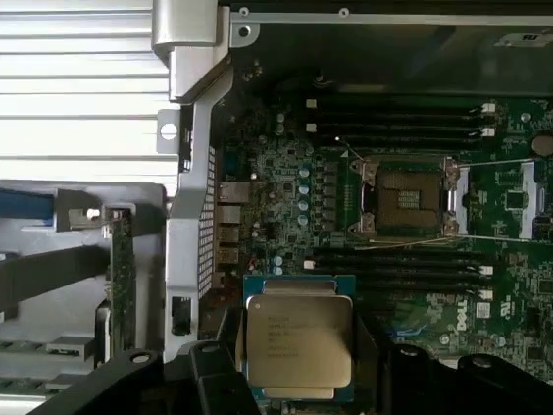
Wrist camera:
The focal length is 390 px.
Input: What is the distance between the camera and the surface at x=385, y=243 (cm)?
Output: 34.1 cm.
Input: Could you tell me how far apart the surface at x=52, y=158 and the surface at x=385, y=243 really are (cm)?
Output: 32.8 cm.
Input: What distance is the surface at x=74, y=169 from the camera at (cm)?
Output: 37.1 cm.
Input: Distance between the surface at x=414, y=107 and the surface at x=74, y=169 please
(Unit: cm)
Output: 32.4 cm.
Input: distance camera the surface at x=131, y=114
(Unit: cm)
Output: 36.9 cm.
